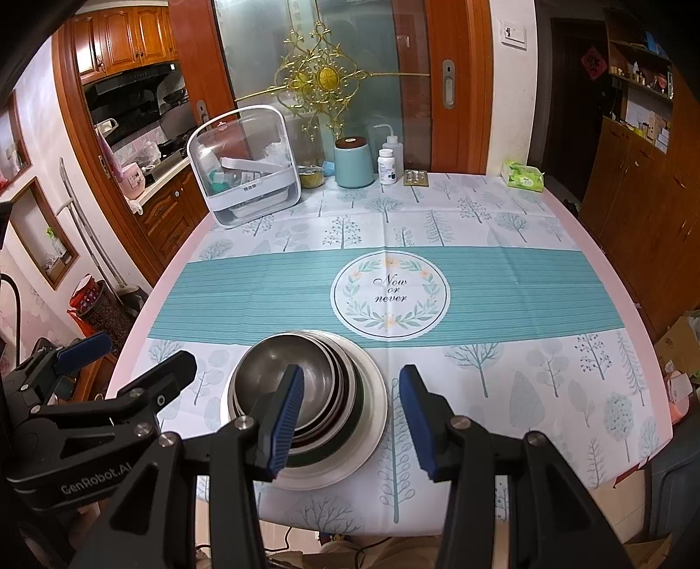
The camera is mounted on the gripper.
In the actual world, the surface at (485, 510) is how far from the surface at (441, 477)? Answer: 21 mm
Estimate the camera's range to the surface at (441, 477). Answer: 64 mm
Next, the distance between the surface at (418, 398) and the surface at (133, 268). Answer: 1636 mm
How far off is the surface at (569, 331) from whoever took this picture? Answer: 350 mm
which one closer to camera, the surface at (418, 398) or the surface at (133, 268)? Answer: The surface at (418, 398)
